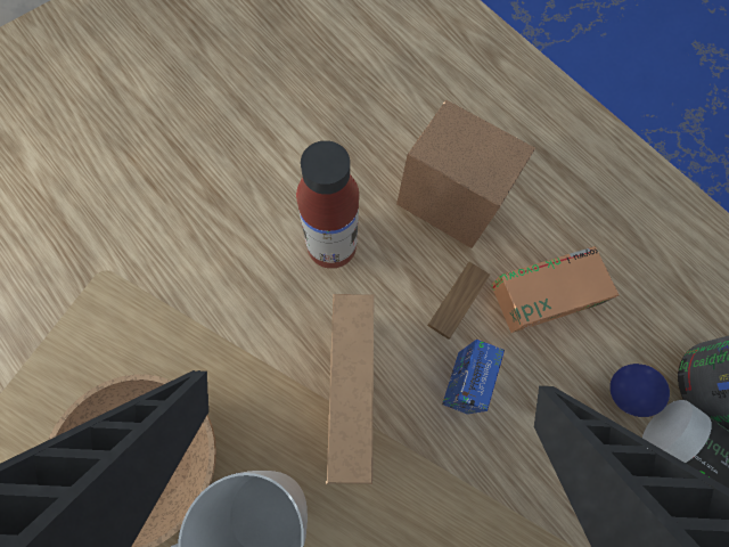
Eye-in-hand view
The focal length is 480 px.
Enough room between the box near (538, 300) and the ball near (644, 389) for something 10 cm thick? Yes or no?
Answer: no
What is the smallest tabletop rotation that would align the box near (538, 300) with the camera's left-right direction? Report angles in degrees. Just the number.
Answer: 18
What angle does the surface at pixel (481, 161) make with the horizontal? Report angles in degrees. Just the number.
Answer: 0
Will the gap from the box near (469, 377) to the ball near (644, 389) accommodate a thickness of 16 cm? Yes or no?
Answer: no
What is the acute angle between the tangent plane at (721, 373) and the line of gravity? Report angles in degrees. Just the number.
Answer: 0
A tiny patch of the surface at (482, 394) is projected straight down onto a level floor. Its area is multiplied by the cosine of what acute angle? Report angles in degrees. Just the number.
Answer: 0
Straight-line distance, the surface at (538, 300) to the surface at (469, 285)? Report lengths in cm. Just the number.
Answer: 6
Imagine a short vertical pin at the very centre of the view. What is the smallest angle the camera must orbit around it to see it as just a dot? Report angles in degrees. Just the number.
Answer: 18
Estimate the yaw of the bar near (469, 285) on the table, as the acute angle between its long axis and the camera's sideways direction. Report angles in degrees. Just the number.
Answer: 56
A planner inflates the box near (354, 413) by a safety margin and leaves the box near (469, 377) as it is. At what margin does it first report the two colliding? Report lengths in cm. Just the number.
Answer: 6
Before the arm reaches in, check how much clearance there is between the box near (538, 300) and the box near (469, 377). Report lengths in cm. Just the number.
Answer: 3
